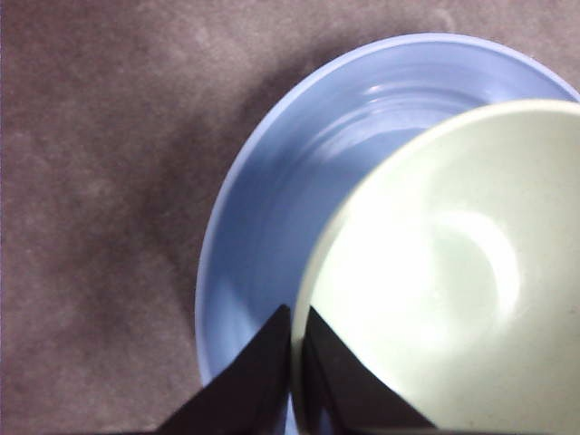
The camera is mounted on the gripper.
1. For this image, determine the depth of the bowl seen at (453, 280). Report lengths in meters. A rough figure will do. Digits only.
0.16
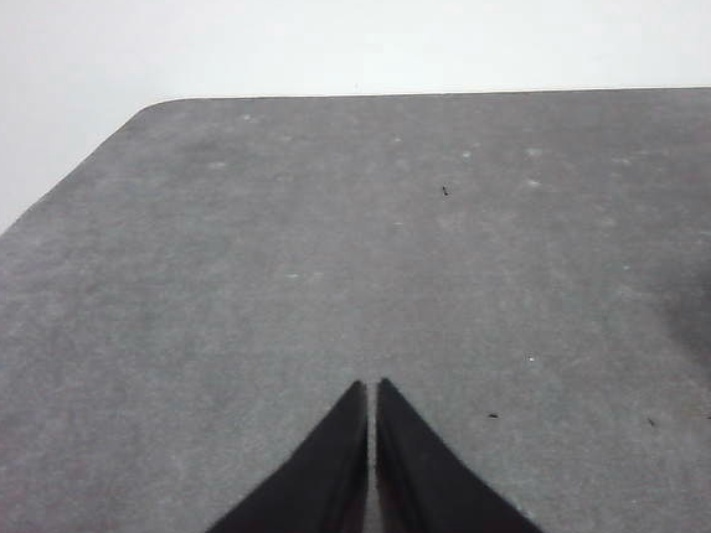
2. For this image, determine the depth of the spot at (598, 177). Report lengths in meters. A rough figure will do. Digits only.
0.48
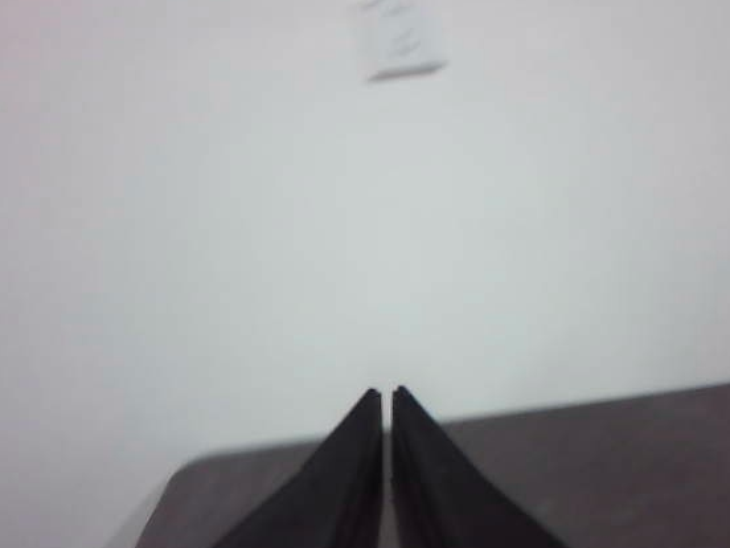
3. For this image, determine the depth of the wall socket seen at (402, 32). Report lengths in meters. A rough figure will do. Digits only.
0.71
